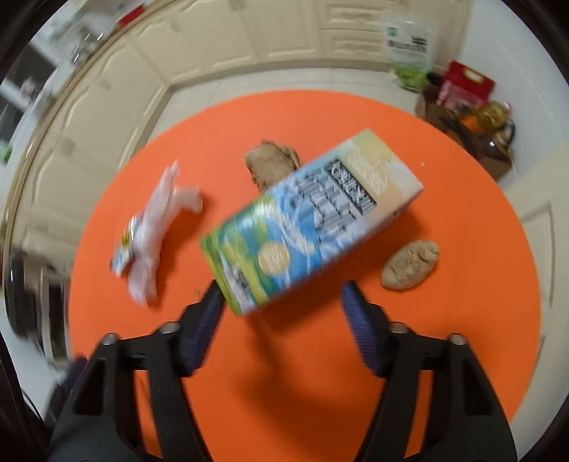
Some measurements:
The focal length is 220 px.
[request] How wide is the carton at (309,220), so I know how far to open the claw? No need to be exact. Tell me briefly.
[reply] That'd be about 5 centimeters.
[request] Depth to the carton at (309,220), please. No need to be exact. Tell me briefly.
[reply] I'd estimate 10 centimeters.
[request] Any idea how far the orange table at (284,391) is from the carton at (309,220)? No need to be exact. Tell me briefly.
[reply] ~11 centimeters
